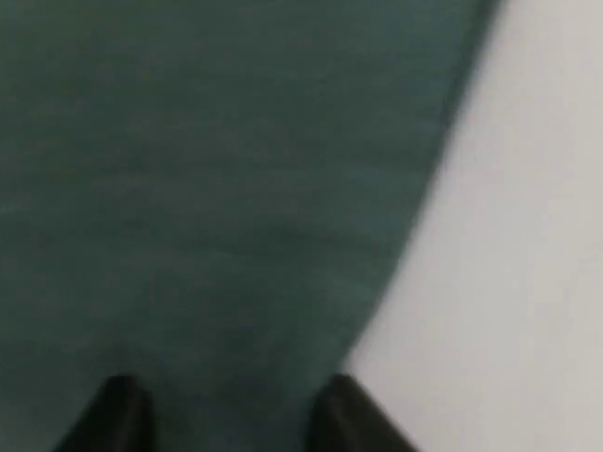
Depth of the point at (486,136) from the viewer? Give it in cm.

~10.2cm

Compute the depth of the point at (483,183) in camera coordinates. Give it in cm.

~10.5cm

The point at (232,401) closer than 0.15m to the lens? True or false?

true

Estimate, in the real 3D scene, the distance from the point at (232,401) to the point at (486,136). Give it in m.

~0.050m

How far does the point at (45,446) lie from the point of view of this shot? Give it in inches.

~4.8in

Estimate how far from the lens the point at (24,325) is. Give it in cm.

~11.4cm

